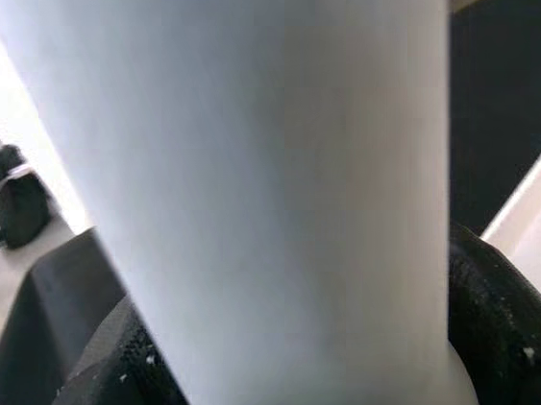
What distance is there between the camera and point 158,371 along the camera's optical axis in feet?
0.215

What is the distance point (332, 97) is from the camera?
5.1cm

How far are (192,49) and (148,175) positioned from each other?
19mm

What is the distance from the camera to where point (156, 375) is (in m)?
0.065

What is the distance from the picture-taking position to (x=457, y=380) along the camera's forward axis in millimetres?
65

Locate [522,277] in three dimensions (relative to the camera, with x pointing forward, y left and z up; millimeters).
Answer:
(63, -42, -13)

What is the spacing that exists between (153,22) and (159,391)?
0.057 metres

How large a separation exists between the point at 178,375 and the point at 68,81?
0.049 meters

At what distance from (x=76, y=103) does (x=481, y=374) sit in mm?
76

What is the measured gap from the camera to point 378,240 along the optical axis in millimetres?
59

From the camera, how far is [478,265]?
0.065 meters

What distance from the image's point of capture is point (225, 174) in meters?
0.055

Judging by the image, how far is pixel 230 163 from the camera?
0.178 feet

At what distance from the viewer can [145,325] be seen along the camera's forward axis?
2.63 inches

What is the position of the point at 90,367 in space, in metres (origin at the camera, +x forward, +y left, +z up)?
(0.063, 0.028, -0.026)

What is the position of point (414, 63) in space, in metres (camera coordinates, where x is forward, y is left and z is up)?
(0.054, -0.021, 0.020)
